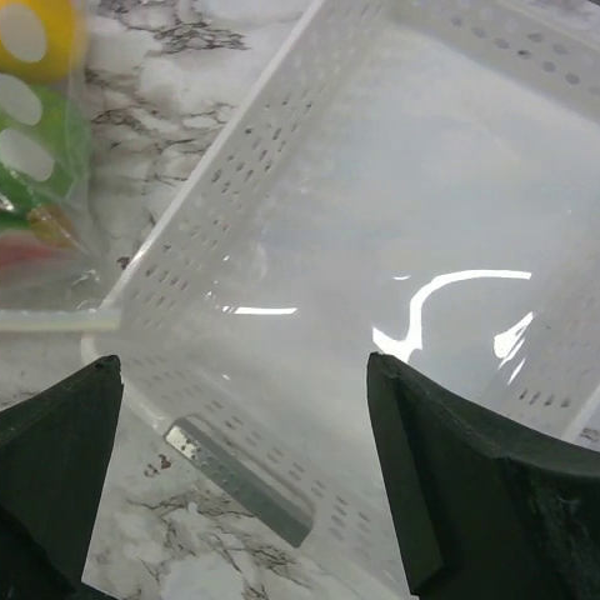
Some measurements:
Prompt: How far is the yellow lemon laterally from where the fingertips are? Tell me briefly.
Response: About 12.3 cm to the left, I think.

